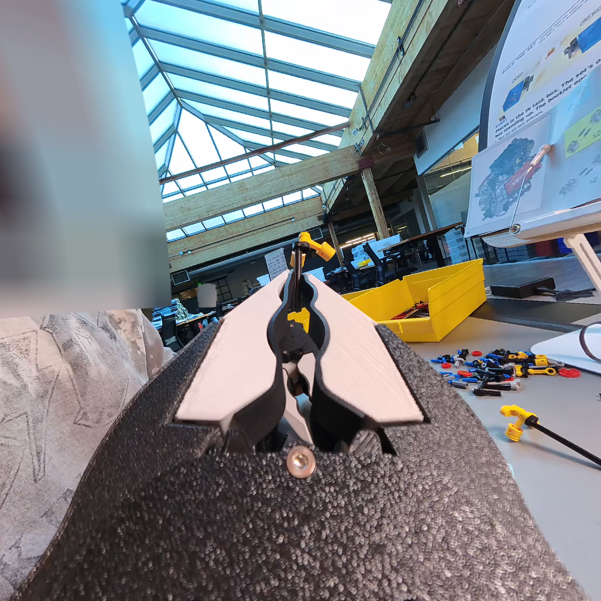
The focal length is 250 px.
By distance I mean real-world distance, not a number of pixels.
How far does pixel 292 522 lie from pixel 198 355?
2.11 inches

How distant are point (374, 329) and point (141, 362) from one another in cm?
39.6

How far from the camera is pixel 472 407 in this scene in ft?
0.878

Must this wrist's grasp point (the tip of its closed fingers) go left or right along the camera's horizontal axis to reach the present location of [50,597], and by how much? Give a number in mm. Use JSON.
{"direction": "left", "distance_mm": 39}

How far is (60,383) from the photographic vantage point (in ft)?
0.832

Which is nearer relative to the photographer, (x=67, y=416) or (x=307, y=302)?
(x=307, y=302)

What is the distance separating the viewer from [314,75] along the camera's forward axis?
467.9 centimetres

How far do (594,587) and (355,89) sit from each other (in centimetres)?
631.3

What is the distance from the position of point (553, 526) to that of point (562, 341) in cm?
27.2

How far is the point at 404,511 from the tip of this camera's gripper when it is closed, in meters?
0.121

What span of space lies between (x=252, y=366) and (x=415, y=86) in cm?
562.4

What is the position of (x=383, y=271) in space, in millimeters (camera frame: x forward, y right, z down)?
(3577, 1175, -415)

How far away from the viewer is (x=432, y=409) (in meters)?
0.066

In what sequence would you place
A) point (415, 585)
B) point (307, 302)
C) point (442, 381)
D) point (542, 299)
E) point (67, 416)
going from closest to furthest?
point (415, 585)
point (442, 381)
point (307, 302)
point (67, 416)
point (542, 299)

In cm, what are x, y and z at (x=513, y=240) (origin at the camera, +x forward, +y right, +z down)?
(32.3, 27.3, -7.7)

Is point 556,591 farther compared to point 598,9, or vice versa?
point 598,9

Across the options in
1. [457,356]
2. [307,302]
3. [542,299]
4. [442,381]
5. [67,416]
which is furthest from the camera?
[542,299]

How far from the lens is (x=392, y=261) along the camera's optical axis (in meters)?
3.951

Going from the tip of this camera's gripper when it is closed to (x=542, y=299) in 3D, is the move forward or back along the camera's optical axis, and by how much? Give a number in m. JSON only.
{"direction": "forward", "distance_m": 0.355}

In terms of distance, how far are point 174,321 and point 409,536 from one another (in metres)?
4.085

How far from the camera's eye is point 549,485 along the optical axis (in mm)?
170

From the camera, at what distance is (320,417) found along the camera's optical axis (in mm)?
77

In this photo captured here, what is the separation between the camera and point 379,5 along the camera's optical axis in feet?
11.615

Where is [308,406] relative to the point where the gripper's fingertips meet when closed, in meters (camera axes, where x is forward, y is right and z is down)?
(0.223, 0.012, 0.172)

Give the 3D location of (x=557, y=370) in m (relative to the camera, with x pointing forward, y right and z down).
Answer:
(0.281, 0.286, 0.078)

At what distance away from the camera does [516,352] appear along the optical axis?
32.2 cm

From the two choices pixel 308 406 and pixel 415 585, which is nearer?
pixel 415 585
